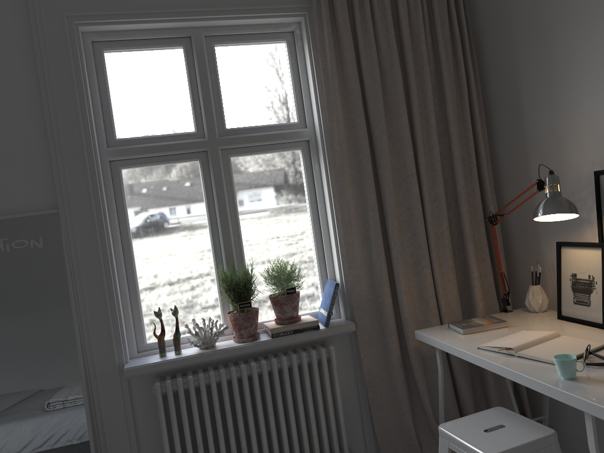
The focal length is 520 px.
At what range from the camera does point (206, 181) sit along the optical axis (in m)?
2.56

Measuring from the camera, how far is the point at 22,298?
2.22 meters

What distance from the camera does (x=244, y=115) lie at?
104 inches

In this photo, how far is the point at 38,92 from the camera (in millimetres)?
2286

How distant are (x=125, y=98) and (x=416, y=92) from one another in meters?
1.42

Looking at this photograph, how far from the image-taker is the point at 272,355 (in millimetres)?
2463

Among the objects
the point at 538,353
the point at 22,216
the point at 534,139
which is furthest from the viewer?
the point at 534,139

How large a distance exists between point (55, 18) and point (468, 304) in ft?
7.76

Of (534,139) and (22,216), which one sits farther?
(534,139)

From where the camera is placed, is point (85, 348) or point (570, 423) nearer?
point (85, 348)

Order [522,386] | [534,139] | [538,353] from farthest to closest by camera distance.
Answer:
[522,386], [534,139], [538,353]

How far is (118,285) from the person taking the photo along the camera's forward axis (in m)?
2.39

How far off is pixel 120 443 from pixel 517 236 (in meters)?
2.14

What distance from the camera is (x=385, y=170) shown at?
2.52 m

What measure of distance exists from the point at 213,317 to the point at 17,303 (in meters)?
0.86

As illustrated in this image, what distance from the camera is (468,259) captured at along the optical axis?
2606 millimetres

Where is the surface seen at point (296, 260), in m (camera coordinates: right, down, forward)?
(-0.03, 0.18, 2.69)

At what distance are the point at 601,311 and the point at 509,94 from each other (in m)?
1.12

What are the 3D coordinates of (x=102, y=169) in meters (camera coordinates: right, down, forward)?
(-0.92, -0.25, 2.41)

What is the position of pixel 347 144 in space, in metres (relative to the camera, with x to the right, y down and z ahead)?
(0.22, -0.39, 2.54)

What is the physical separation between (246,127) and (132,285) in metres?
0.94

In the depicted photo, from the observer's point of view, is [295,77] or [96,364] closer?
[96,364]

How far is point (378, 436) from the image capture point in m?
2.58
